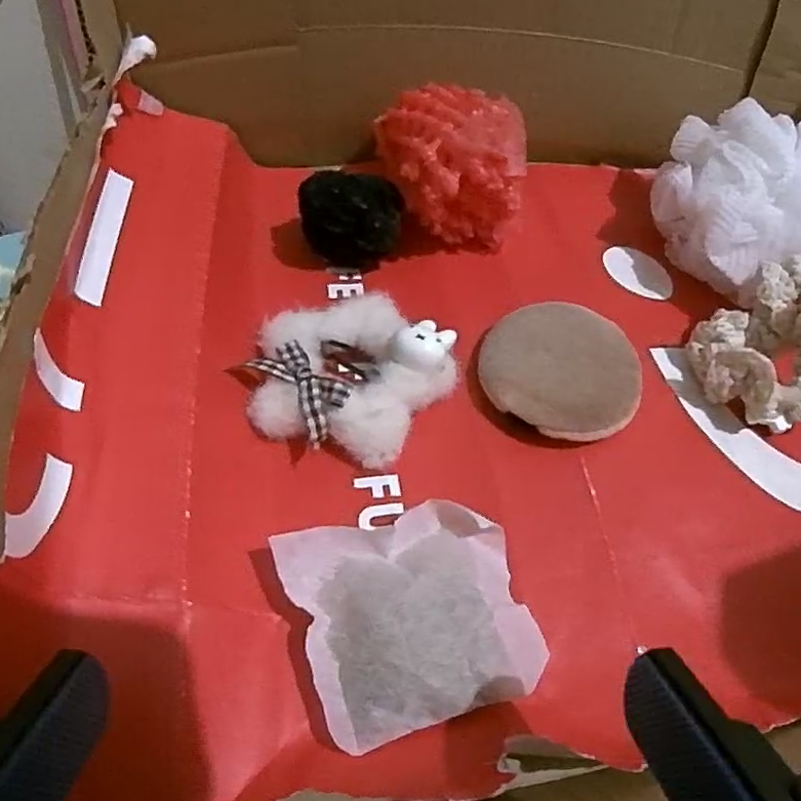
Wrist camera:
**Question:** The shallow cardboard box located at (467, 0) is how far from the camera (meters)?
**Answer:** about 0.191 meters

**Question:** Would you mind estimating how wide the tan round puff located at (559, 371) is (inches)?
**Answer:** about 2.1 inches

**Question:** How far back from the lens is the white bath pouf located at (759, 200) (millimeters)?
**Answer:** about 183 millimeters

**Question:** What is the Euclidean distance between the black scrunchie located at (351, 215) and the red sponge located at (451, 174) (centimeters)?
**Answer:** about 3.6 centimeters

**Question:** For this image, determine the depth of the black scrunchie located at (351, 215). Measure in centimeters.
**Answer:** about 19.5 centimeters

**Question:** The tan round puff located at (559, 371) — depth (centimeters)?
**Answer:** about 18.6 centimeters

